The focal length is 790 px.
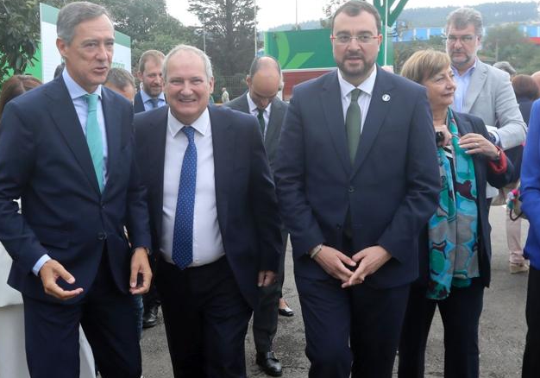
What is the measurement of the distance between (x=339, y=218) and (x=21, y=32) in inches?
232

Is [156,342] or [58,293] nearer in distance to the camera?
[58,293]

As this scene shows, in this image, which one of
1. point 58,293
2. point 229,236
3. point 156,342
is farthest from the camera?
point 156,342

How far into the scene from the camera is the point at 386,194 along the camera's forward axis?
11.4ft

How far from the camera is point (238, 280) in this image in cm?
351

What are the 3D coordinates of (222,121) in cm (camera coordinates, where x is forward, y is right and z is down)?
(359, -21, -31)

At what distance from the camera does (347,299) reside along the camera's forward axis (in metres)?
3.50

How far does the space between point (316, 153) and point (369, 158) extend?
0.24 metres

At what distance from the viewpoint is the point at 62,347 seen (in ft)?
10.2

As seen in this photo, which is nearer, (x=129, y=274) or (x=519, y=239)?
(x=129, y=274)

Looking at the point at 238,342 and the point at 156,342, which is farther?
the point at 156,342

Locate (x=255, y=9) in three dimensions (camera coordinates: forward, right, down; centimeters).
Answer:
(5128, -94, -1143)

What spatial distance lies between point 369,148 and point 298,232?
477 millimetres

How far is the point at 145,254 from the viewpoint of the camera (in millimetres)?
3376

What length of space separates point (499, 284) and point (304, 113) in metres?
4.63

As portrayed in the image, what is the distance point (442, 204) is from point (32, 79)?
220cm

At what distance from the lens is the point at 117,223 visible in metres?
3.34

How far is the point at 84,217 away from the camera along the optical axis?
10.5 feet

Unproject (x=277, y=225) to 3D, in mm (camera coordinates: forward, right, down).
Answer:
(3687, 33, 172)

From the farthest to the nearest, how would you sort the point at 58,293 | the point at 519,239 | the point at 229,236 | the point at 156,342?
1. the point at 519,239
2. the point at 156,342
3. the point at 229,236
4. the point at 58,293

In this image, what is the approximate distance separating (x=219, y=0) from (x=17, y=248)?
51.9 m

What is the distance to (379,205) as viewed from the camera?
3461 millimetres

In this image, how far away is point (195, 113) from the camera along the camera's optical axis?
3.51 m
